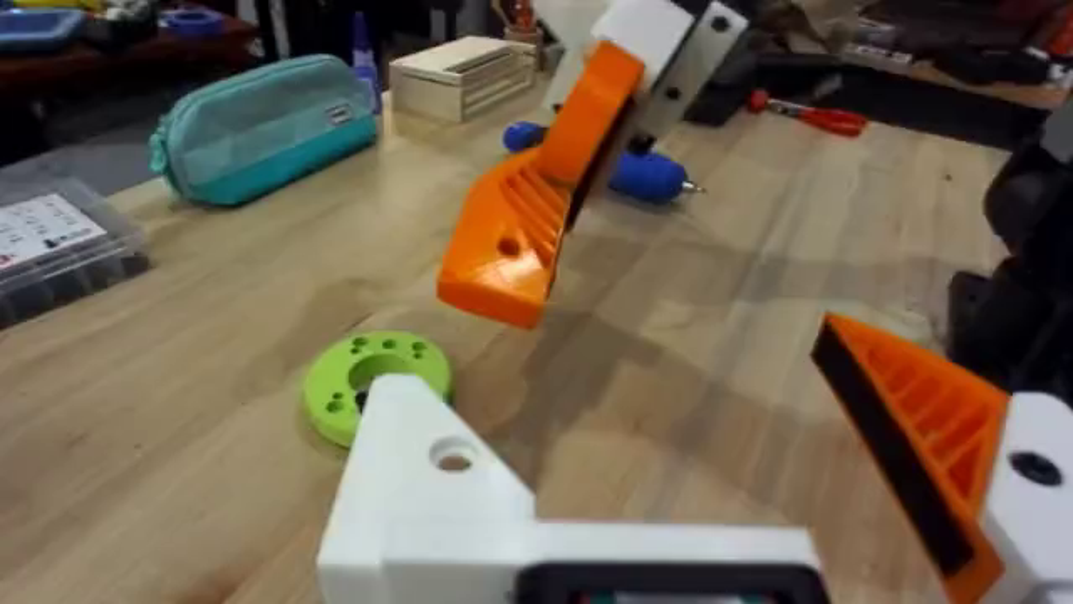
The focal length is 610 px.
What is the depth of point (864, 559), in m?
0.32
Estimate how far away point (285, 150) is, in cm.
60.4
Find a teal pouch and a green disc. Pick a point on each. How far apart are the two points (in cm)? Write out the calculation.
Teal pouch: pixel (262, 126), depth ≈ 58.5 cm
Green disc: pixel (378, 353), depth ≈ 39.1 cm
Gap across the image ≈ 25.8 cm
Depth gap = 58.5 - 39.1 = 19.4 cm
Straight-line distance = √(gap across the image² + depth gap²) = √(25.8² + 19.4²) = 32.3 cm
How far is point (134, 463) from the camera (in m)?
0.34
